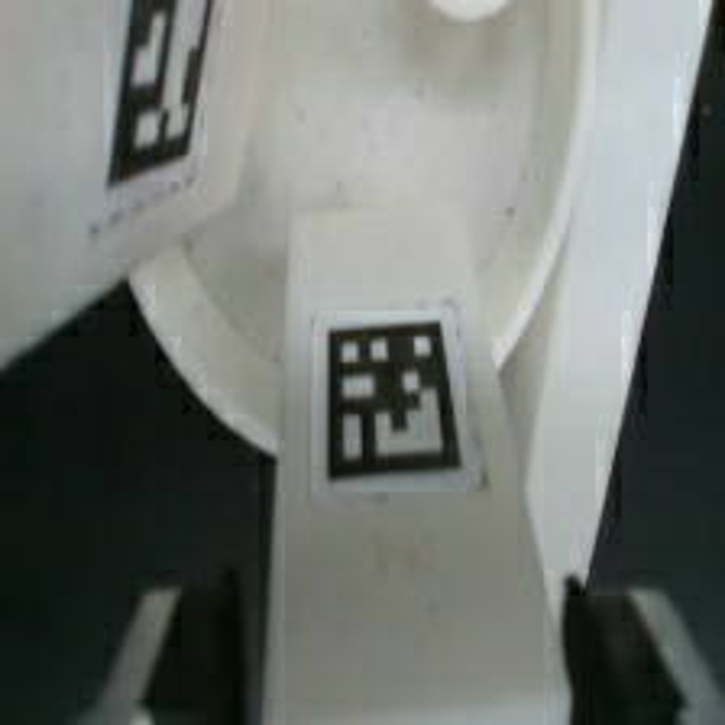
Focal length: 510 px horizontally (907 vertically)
proximity winner the point at [250, 289] vs the point at [613, 532]: point at [250, 289]
dist the point at [250, 289] to the point at [703, 538] (inches): 6
true distance the point at [351, 199] to the point at [613, 532] (inches): 4
real distance the point at [260, 105] to the point at [658, 558] (inches): 6
the point at [351, 199] range from camera (inches): 5
lens-to-point at [658, 558] distance (inches): 7
farther object (the point at [707, 419] | the point at [260, 105]): point at [707, 419]
